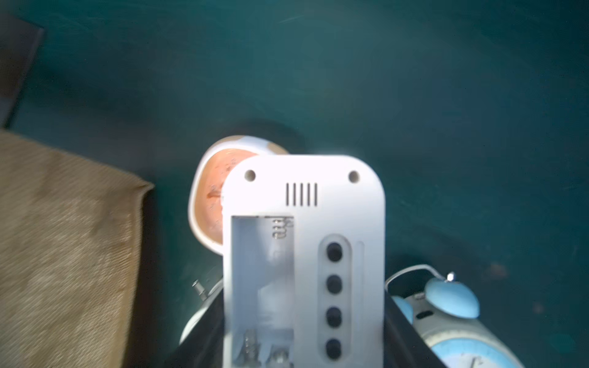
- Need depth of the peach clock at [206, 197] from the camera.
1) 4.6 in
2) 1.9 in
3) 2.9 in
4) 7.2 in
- 4
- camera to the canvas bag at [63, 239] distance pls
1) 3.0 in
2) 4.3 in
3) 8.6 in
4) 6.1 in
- 4
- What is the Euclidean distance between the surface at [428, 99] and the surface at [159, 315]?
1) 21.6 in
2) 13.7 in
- 2
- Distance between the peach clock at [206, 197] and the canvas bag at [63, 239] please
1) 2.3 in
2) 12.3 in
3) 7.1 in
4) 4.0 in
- 4
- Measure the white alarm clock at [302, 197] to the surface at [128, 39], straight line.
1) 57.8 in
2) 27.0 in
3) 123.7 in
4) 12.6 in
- 4
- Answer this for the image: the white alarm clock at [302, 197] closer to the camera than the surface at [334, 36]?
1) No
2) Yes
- 2
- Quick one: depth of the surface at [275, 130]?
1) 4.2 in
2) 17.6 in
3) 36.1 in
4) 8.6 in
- 4
